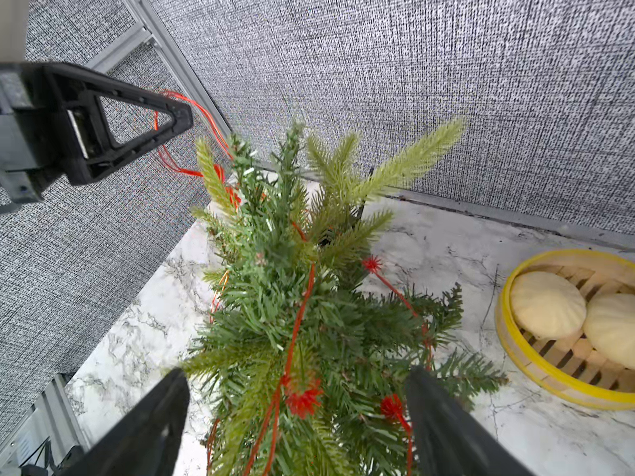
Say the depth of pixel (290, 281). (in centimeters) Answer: 15.5 cm
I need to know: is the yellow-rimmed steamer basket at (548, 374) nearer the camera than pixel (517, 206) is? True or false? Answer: true
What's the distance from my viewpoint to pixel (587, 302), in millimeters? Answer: 365 mm
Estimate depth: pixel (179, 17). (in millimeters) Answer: 553 mm
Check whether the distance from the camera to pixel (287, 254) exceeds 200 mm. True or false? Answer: false
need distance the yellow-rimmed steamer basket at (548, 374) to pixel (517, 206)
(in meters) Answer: 0.245 m
